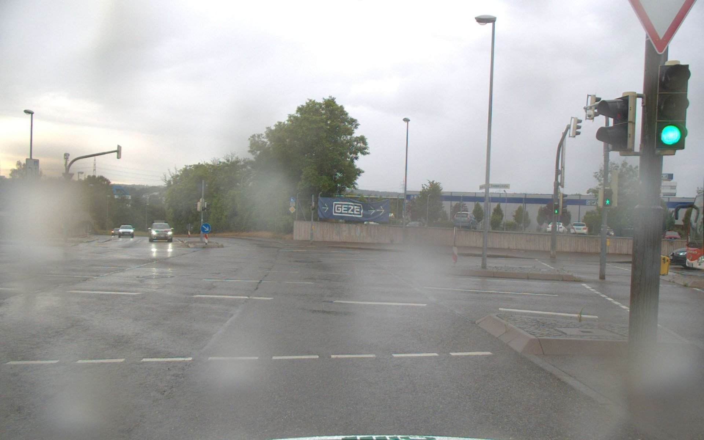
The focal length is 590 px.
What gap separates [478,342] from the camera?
7647 millimetres

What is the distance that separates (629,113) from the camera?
238 inches

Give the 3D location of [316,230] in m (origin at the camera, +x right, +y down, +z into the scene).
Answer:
(-3.17, 0.98, 45.16)

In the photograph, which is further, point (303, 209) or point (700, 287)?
point (303, 209)

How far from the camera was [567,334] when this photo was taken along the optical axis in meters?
7.49

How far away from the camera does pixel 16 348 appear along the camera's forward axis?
6953 millimetres

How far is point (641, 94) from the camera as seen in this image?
6.19 metres

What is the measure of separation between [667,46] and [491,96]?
13.8m

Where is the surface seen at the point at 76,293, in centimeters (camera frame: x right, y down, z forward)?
(-605, 157, 1276)

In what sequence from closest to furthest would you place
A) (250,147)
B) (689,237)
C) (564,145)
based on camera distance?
(689,237)
(564,145)
(250,147)

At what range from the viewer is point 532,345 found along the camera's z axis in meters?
7.16

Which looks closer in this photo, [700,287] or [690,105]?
[690,105]

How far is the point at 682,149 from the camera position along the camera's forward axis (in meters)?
6.02

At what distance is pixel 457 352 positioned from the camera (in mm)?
7067

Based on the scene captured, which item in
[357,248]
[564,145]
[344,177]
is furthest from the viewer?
[344,177]

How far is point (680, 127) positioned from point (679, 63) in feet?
2.02

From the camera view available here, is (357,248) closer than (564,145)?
No

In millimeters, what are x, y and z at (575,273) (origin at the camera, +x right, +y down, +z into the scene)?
(6761, 1701, 18422)

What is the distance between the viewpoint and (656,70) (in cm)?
616

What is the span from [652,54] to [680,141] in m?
0.93

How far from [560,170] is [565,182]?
1.38 meters

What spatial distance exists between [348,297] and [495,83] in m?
10.8

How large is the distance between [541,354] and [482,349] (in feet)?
2.34
